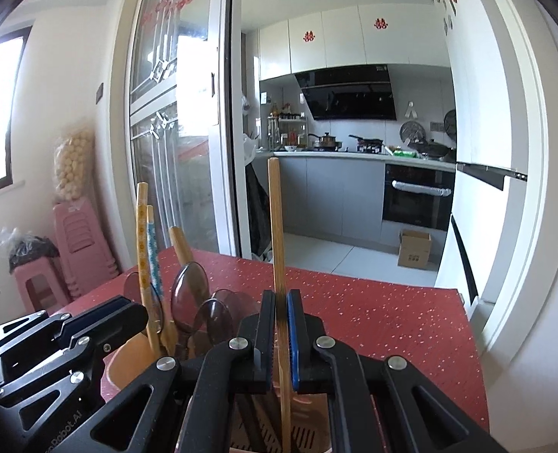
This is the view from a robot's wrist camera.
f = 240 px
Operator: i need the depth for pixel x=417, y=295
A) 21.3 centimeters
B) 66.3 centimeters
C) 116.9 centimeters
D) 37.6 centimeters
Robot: D
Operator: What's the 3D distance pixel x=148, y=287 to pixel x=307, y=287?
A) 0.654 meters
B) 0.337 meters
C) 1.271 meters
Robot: B
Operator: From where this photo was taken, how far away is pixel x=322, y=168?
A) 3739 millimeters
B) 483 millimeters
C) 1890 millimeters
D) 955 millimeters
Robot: C
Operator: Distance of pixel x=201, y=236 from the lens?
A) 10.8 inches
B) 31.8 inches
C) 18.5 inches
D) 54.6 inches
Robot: B
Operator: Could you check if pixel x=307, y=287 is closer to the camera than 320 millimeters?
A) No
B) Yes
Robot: A
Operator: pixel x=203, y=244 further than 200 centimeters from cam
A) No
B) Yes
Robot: A
